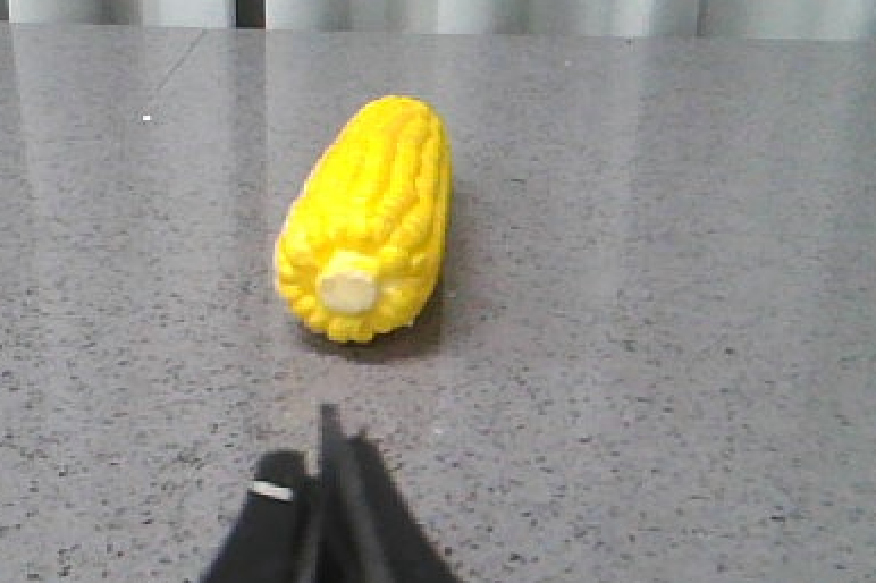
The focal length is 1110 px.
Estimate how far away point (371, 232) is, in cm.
32.2
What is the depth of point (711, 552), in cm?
25.4
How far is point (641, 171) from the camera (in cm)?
48.8
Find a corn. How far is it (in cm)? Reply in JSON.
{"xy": [364, 234], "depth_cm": 32.2}
